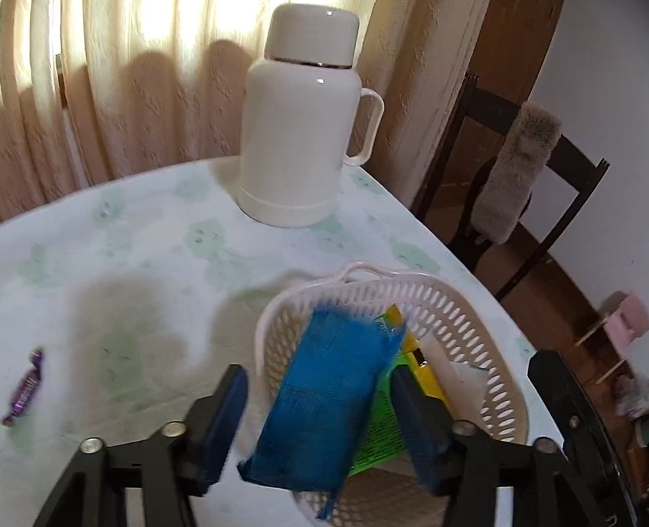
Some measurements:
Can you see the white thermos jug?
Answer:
yes
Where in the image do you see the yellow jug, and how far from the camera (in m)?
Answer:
The camera can't see the yellow jug from here.
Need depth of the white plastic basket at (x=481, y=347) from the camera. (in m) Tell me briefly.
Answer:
The camera is separated from the white plastic basket at (x=481, y=347) by 0.197 metres.
